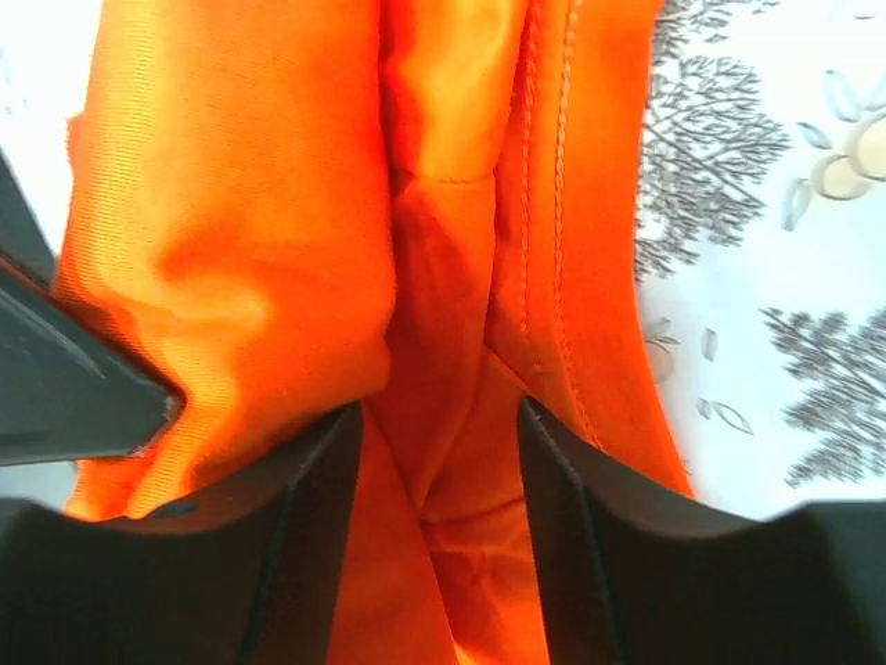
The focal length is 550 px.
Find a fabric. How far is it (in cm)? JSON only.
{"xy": [339, 201], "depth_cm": 10.3}
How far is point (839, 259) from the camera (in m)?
0.103
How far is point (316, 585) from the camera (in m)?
0.100
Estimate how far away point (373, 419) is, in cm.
14.1
